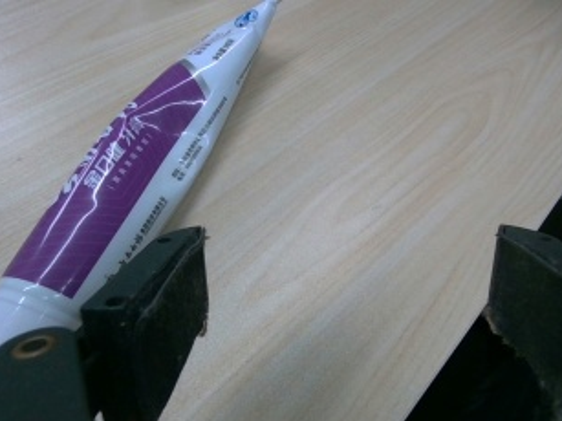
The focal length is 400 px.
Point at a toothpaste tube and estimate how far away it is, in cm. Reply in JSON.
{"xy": [125, 187], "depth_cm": 14.0}
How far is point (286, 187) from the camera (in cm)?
17.5
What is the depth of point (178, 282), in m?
0.079
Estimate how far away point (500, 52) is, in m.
0.251
